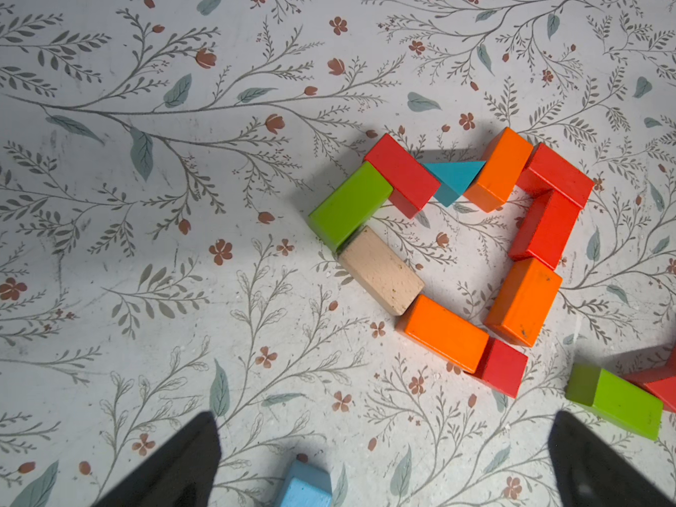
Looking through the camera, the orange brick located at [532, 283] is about 26.4 cm away.
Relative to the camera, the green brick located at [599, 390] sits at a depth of 25.8 cm.
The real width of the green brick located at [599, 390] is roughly 3.3 cm.
